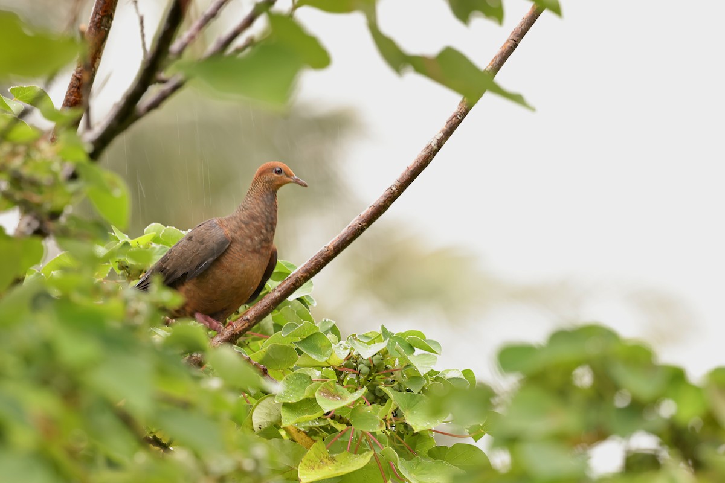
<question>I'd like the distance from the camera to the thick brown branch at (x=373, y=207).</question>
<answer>1.031 metres</answer>
